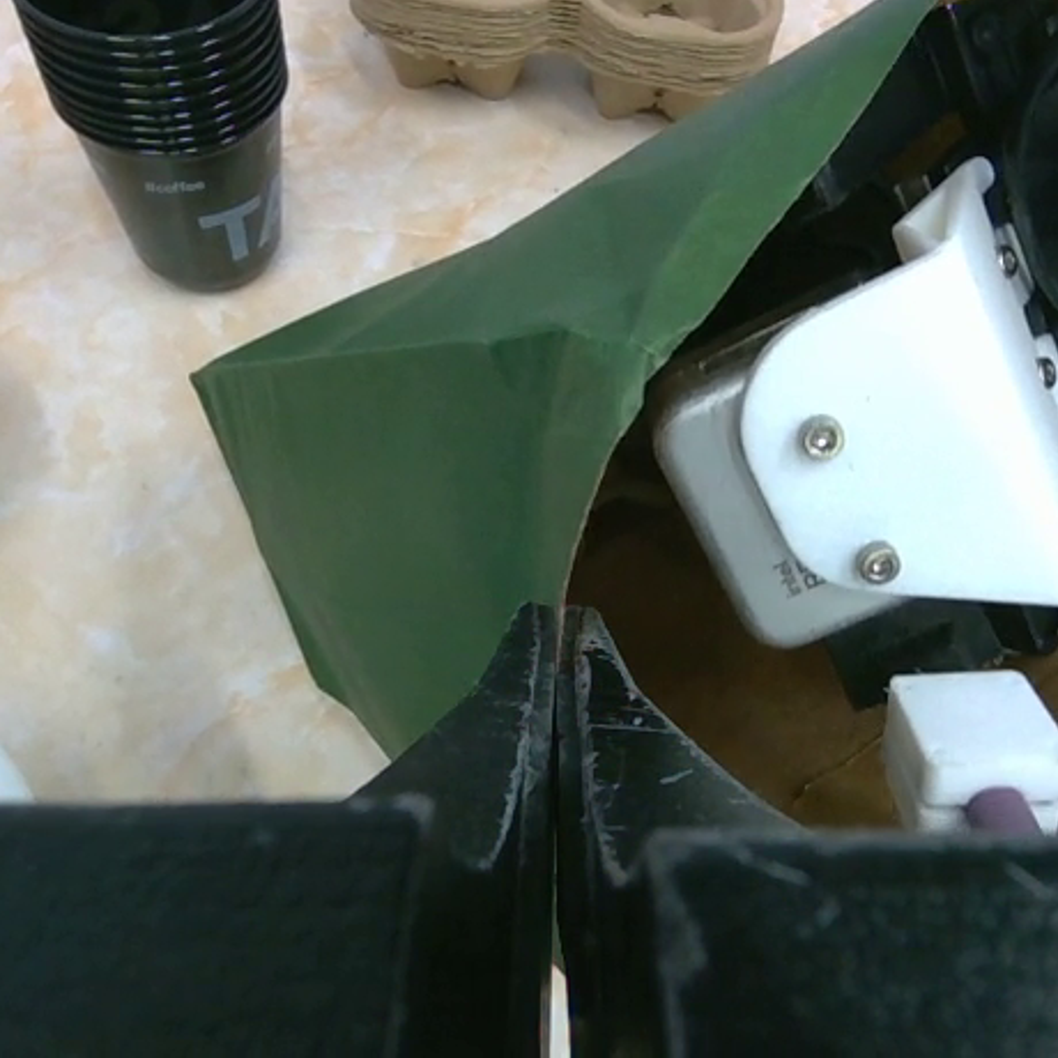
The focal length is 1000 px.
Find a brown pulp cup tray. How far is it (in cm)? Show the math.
Location: (445, 21)
Opposite edges: (378, 35), (776, 35)
Size in the image = 776 - 378 = 398 px
Physical size: about 19.4 cm
Distance = focal length * physical size / size in the image = 1000 * 19.4 / 398 = 48.7 cm
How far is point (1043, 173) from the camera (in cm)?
16.5
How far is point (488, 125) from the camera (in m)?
0.53
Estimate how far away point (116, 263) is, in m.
0.45
